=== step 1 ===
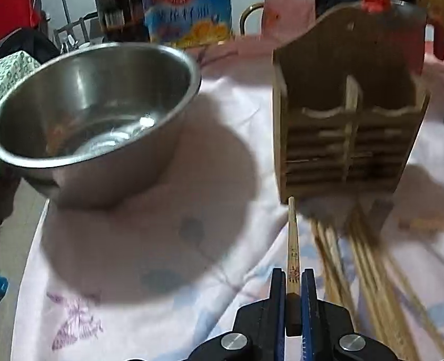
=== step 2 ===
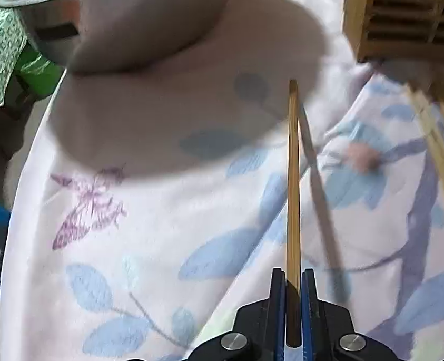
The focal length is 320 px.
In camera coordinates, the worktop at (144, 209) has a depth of 21.5 cm.
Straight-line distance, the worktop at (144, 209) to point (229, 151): 7.1 cm.
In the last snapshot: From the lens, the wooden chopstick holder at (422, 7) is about 20.5 cm away.
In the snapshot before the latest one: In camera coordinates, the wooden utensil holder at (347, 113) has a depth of 26.9 cm.
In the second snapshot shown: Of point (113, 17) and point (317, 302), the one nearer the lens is point (317, 302).
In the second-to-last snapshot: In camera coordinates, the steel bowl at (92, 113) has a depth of 47.4 cm.
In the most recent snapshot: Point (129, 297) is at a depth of 18.4 cm.
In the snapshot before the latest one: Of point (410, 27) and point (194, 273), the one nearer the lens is point (194, 273).
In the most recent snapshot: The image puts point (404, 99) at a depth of 23.3 cm.
